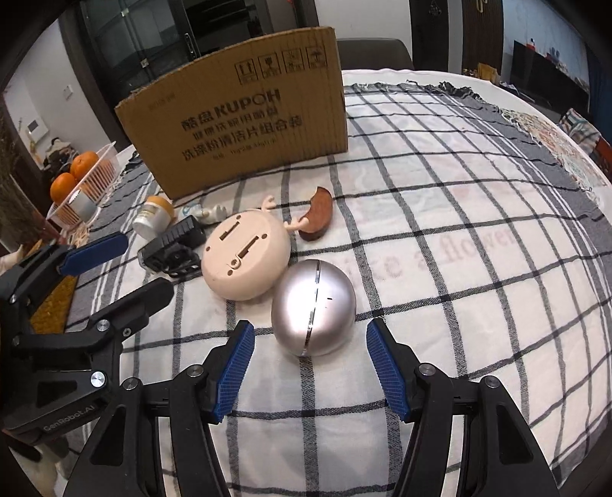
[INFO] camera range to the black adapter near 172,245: 188 mm.
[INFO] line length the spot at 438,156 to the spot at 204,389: 303 mm.
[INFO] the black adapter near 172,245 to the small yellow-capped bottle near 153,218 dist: 54 mm.
